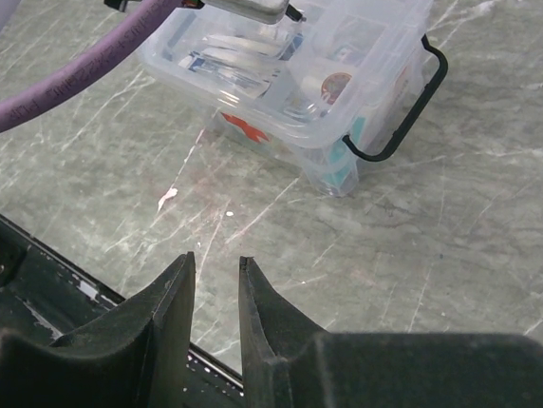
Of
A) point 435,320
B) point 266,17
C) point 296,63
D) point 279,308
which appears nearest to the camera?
point 279,308

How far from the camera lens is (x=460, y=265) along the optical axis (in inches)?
14.23

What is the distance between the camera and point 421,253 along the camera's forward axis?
0.373m

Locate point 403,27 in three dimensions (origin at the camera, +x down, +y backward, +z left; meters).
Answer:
(-0.126, -0.306, -0.094)

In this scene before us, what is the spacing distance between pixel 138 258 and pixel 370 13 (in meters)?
0.331

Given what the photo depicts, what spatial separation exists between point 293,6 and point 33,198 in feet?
1.379

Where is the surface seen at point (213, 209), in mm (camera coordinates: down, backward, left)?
(6, -446, 65)

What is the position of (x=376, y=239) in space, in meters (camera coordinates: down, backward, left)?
(0.032, -0.388, -0.095)

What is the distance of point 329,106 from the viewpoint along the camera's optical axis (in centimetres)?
30.9

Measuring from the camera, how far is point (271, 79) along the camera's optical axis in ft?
1.086

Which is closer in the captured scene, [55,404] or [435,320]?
[55,404]

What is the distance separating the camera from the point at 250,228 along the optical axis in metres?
0.426

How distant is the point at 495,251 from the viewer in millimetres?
358

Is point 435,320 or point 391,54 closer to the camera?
point 391,54

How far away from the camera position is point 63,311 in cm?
45.3

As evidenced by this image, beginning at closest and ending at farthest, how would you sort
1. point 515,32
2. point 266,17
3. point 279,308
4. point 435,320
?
point 279,308
point 266,17
point 435,320
point 515,32

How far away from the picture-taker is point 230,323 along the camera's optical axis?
39.8 centimetres

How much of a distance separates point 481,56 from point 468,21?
45 mm

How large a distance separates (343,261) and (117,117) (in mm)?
352

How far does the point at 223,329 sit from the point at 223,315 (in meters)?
0.014

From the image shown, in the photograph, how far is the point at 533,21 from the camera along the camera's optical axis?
1.375 ft

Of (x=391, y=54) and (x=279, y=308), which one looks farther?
(x=391, y=54)

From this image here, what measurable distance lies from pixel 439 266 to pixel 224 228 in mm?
206
